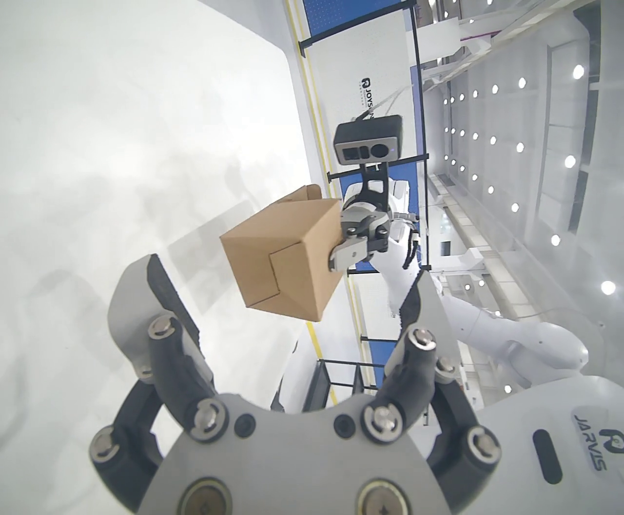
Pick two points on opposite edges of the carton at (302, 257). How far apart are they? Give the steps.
Real span ≈ 10.2 cm
Edge pixels: (237, 283), (339, 243)
Span in the image = √((339 - 237)² + (283 - 243)²) = 110 px
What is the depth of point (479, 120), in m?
5.026
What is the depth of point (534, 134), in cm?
372.1
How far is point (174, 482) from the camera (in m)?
0.045
